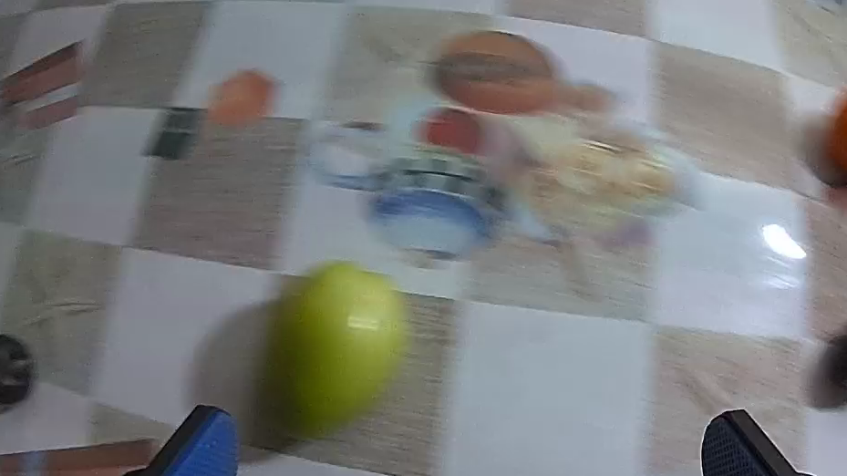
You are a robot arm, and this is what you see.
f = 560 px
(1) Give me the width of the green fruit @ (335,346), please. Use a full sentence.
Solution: The width of the green fruit @ (335,346) is 4.0 cm.
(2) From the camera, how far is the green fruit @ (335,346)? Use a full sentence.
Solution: The distance from the camera to the green fruit @ (335,346) is 14.9 cm.
